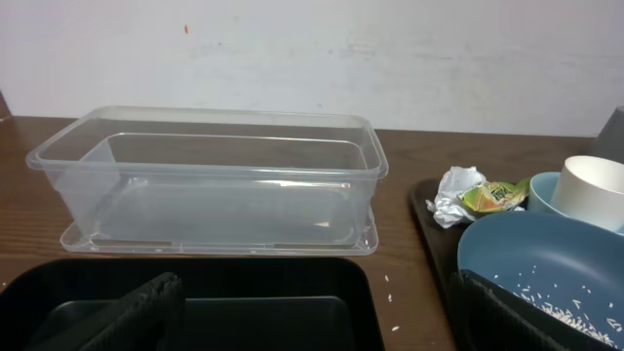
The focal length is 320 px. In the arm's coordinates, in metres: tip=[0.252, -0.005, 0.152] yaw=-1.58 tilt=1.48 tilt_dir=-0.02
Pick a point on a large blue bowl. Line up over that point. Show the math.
Large blue bowl: pixel (544, 253)
Where the gripper would land: below the picture
Error right in the picture ≈ 0.251 m
Error up in the picture ≈ 0.173 m
Picture right, in the arm's axes = (cos(yaw), sin(yaw)) = (cos(-1.58), sin(-1.58)) = (-0.009, -1.000)
Picture up, in the arm's axes = (-sin(yaw), cos(yaw)) = (1.000, -0.009)
Move = error right × picture right + error up × picture up = 0.251 × (-0.009, -1.000) + 0.173 × (1.000, -0.009) = (0.171, -0.253) m
Goal = tip + move = (0.252, -0.005) + (0.171, -0.253) = (0.423, -0.258) m
Distance to move = √(0.171² + (-0.253)²) = 0.305 m
Lined up before moving (within 0.02 m)? 0.305 ≥ 0.02, so no
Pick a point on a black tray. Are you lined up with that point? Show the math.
Black tray: pixel (269, 303)
Where the gripper would land: below the picture
Error right in the picture ≈ -0.026 m
Error up in the picture ≈ 0.114 m
Picture right, in the arm's axes = (cos(yaw), sin(yaw)) = (cos(-1.58), sin(-1.58)) = (-0.009, -1.000)
Picture up, in the arm's axes = (-sin(yaw), cos(yaw)) = (1.000, -0.009)
Move = error right × picture right + error up × picture up = -0.026 × (-0.009, -1.000) + 0.114 × (1.000, -0.009) = (0.114, 0.025) m
Goal = tip + move = (0.252, -0.005) + (0.114, 0.025) = (0.366, 0.020) m
Distance to move = √(0.114² + 0.025²) = 0.117 m
Lined up (within 0.02 m)? 0.117 ≥ 0.02, so no
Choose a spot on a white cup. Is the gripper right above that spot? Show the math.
White cup: pixel (588, 195)
Where the gripper would land: below the picture
Error right in the picture ≈ 0.277 m
Error up in the picture ≈ 0.191 m
Picture right, in the arm's axes = (cos(yaw), sin(yaw)) = (cos(-1.58), sin(-1.58)) = (-0.009, -1.000)
Picture up, in the arm's axes = (-sin(yaw), cos(yaw)) = (1.000, -0.009)
Move = error right × picture right + error up × picture up = 0.277 × (-0.009, -1.000) + 0.191 × (1.000, -0.009) = (0.189, -0.279) m
Goal = tip + move = (0.252, -0.005) + (0.189, -0.279) = (0.441, -0.284) m
Distance to move = √(0.189² + (-0.279)²) = 0.337 m
Lined up (within 0.02 m)? 0.337 ≥ 0.02, so no
